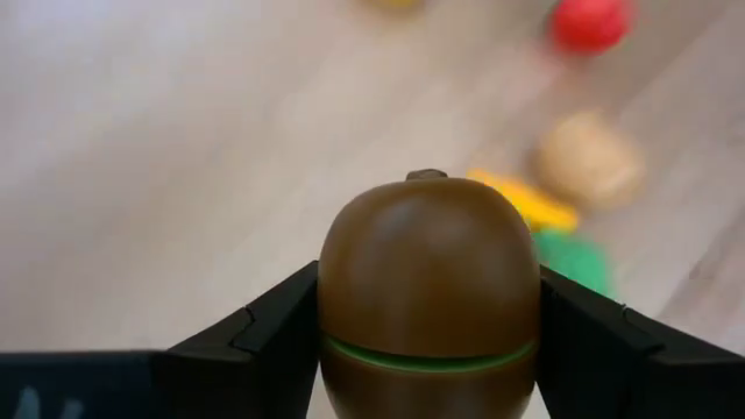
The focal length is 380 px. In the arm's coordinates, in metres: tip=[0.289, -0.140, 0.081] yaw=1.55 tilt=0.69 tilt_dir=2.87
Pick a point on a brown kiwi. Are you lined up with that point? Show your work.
Brown kiwi: pixel (427, 292)
Where the gripper would land, going straight down: (411, 279)
Offset right in the image: about -0.008 m (measured parallel to the ground, though from here the point appears right of the landing spot)
Offset up in the image: about -0.008 m
Image right, in the arm's axes = (cos(yaw), sin(yaw)) = (cos(1.55), sin(1.55)) = (0.021, 1.000)
Image up, in the arm's axes = (-sin(yaw), cos(yaw)) = (-1.000, 0.021)
Move = offset right * image right + offset up * image up = -0.008 * (0.021, 1.000) + (-0.008) * (-1.000, 0.021) = (0.008, -0.008) m
Target = tip + move = (0.289, -0.140) + (0.008, -0.008) = (0.297, -0.148) m
Length of the move = sqrt(0.008^2 + (-0.008)^2) = 0.011 m
Lined up (within 0.02 m)? 0.011 < 0.02, so yes
